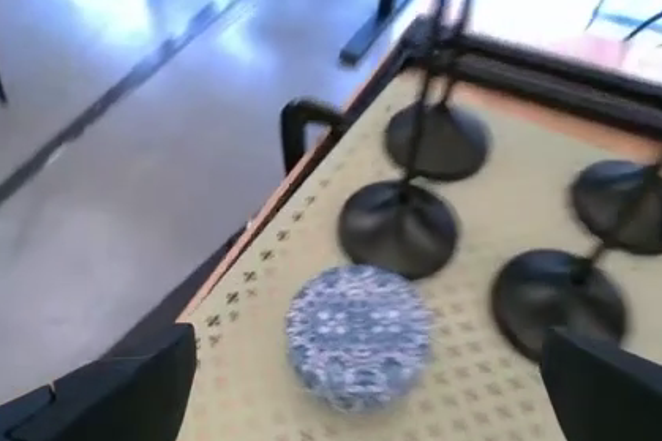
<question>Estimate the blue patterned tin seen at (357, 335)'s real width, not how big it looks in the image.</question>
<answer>Around 2.3 in, I'd say.</answer>
